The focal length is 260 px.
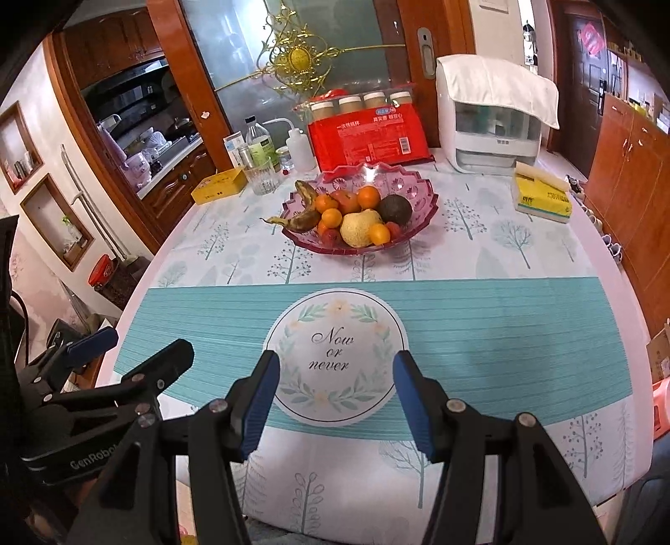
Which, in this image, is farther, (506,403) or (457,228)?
(457,228)

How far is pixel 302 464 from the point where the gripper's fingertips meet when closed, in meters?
0.216

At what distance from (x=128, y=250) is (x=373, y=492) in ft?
5.933

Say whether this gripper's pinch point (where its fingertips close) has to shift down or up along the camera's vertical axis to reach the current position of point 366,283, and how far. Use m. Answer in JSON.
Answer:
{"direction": "up", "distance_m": 0.044}

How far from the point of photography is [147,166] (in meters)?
1.142

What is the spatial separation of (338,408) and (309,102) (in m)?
0.639

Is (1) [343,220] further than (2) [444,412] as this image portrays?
Yes

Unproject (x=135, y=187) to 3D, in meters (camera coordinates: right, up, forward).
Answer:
(-1.209, 0.611, 1.105)

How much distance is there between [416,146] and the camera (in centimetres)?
54.5

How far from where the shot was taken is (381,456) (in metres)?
0.242

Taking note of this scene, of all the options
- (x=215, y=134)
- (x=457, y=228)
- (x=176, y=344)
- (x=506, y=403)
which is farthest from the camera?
(x=215, y=134)

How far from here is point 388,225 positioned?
0.391 meters

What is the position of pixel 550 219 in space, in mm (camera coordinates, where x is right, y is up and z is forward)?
(457, 147, 388)

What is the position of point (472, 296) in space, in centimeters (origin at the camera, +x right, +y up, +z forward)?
(20.2, -1.1, 33.9)

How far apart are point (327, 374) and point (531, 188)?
52.1 centimetres

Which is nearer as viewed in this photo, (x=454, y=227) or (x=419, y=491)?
(x=419, y=491)

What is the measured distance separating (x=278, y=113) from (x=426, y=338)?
0.776 meters

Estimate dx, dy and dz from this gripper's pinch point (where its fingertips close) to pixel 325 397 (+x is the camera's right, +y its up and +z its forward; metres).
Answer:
(-0.014, -0.099, 0.171)

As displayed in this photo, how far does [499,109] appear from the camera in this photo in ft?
1.224

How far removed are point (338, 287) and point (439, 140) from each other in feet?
1.937

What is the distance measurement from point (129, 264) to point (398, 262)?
5.436 feet

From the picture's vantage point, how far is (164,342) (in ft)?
1.337

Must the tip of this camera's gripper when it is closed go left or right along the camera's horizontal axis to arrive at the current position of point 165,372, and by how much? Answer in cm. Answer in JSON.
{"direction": "left", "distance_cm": 8.9}

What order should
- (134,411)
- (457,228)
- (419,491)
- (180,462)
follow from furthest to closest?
1. (457,228)
2. (180,462)
3. (419,491)
4. (134,411)

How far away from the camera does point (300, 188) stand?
45.8 cm

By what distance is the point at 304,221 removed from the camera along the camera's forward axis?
0.408 metres

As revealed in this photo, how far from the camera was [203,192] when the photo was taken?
0.698m
